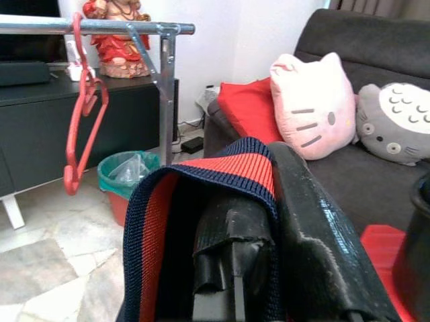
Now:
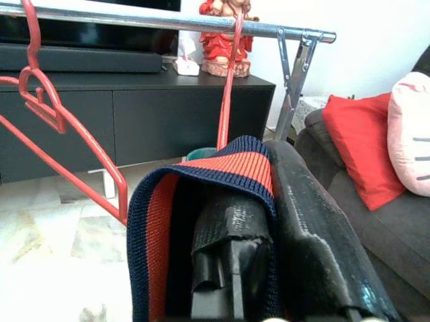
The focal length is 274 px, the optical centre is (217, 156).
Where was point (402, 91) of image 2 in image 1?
[278, 71]
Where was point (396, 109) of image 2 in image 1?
[276, 87]
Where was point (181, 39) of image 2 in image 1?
[68, 44]
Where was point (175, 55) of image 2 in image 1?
[66, 61]
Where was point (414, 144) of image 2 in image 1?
[294, 116]
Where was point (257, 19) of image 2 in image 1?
[147, 16]
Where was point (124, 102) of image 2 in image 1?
[7, 119]
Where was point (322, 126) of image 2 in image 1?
[222, 112]
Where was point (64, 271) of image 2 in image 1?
out of view
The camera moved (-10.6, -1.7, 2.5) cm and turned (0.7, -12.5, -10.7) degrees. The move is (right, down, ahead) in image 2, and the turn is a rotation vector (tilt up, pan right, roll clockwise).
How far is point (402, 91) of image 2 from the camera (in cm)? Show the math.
In image 1: (278, 71)
Lens distortion: small
Without the rotation = (278, 71) rotated by (-0.7, 12.5, 10.7) degrees = (361, 87)
Disparity in x = 361 - 402 = -41 px
Pixels from centre = 361 - 217 = 144 px
Depth = (focal length · move right - pixels from centre · move ahead) / disparity = (274 · (-10.6) - 144 · 2.5) / (-41) = (-2904.4 - 360) / (-41) = -3264.4 / (-41) = 79.6 cm
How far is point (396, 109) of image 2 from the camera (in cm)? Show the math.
In image 1: (276, 87)
Lens distortion: small
Without the rotation = (276, 87) rotated by (-0.7, 12.5, 10.7) degrees = (355, 104)
Disparity in x = 355 - 396 = -41 px
Pixels from centre = 355 - 217 = 138 px
Depth = (focal length · move right - pixels from centre · move ahead) / disparity = (274 · (-10.6) - 138 · 2.5) / (-41) = (-2904.4 - 345) / (-41) = -3249.4 / (-41) = 79.3 cm
